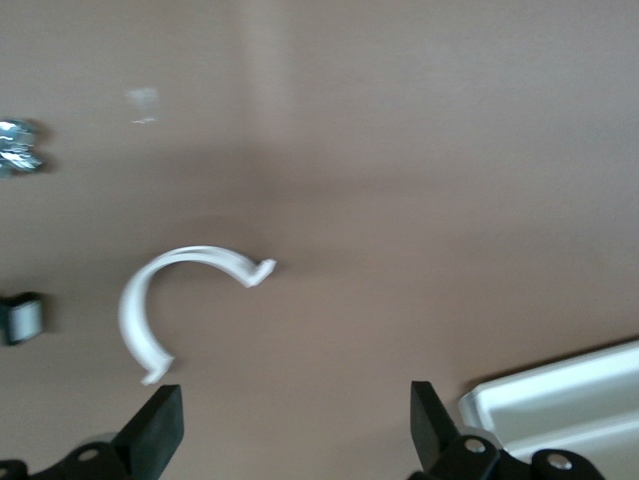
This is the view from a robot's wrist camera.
Q1. Kindly provide the distance between the spot at (593, 96) and the spot at (375, 246). Give it in centimeters. Round it.
A1. 24

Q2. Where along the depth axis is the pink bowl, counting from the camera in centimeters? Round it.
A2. Pink bowl not found

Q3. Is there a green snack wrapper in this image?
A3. No

Q4. Let me know the depth of the white curved strip. Give it in centimeters. Round it.
A4. 42

